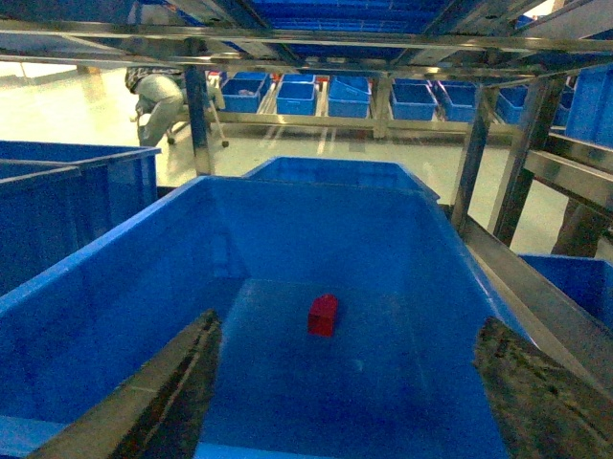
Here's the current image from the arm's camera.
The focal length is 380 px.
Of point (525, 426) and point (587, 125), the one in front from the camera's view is point (525, 426).
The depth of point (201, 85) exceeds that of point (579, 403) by 801 mm.
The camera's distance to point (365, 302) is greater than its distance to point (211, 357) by 468 mm.
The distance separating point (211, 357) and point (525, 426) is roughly 71 mm.
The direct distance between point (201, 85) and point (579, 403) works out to 937 mm.
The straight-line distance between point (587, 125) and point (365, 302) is 719 mm.
